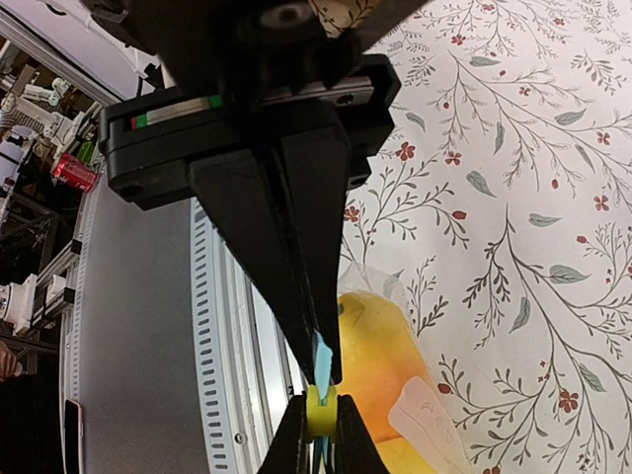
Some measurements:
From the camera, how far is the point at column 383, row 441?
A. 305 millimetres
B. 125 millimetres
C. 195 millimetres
B.
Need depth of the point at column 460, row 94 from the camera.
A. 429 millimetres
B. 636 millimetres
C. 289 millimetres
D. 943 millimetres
C.
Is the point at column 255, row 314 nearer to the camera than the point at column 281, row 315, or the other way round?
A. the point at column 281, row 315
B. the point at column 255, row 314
A.
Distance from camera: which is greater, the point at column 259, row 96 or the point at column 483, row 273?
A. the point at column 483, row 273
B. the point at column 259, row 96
A.
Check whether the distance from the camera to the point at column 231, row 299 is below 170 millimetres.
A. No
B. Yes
A.
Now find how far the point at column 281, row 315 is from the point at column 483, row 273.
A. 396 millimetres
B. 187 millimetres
B.
